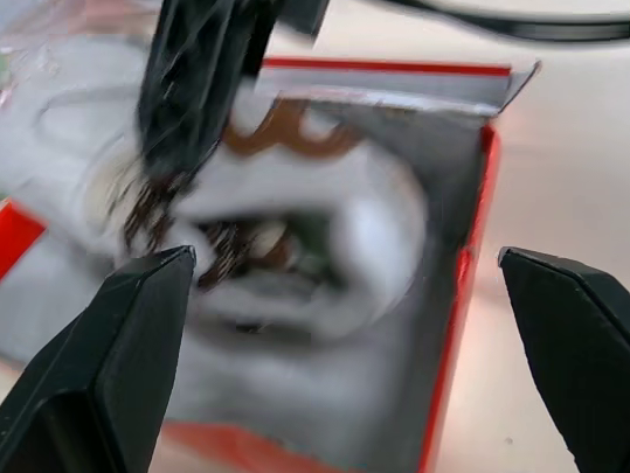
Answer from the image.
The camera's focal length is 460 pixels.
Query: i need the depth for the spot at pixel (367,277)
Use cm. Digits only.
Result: 13.7
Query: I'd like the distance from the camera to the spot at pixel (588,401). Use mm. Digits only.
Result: 72
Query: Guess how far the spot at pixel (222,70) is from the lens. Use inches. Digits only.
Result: 5.4
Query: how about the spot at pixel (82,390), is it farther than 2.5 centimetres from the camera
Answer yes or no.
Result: Yes.
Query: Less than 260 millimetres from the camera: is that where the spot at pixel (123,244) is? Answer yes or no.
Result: Yes.
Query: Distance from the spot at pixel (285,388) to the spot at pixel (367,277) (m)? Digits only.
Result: 0.087
